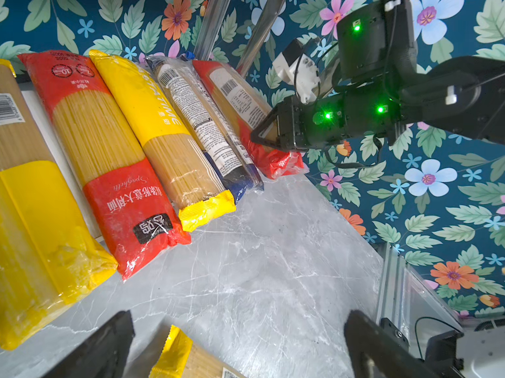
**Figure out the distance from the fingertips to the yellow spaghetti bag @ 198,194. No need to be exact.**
About 198 mm

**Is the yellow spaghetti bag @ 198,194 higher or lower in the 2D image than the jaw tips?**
Higher

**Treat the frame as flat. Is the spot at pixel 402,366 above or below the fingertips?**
Below

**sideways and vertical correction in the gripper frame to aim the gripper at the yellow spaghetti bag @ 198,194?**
Left: 57 mm; down: 34 mm

